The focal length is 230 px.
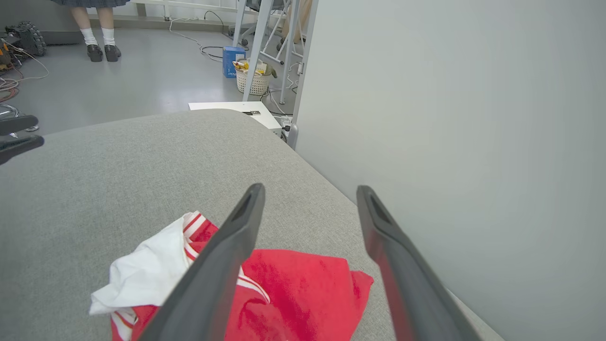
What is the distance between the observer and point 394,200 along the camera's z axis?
1.897ft

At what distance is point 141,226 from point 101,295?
0.394ft

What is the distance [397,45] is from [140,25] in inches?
119.83

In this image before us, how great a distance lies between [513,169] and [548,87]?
130 millimetres

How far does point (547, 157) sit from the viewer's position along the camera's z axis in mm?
331

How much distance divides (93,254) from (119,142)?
23.8 cm

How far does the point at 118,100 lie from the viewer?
49.94 inches

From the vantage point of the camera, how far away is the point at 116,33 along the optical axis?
2.31 m

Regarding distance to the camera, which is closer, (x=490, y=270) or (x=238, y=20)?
(x=490, y=270)

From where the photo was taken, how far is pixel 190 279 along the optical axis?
6.0 cm

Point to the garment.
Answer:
(293, 289)

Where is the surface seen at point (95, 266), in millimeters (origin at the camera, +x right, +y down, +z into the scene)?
(-233, 109, 253)

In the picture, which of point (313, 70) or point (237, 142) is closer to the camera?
point (237, 142)

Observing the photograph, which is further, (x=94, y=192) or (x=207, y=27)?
(x=207, y=27)

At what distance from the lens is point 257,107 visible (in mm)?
1068

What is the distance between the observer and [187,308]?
53mm

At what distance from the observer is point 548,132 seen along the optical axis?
1.057 ft

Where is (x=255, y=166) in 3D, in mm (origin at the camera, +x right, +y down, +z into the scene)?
(-87, -7, 431)
